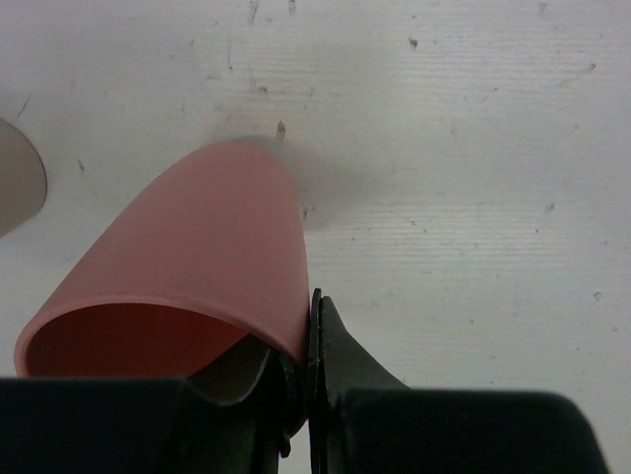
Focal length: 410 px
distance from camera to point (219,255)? That's 10.6 cm.
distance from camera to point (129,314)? That's 14.1 cm.
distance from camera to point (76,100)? That's 19.9 cm.
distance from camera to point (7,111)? That's 20.5 cm.
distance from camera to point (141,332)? That's 14.4 cm.
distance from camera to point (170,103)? That's 19.4 cm.
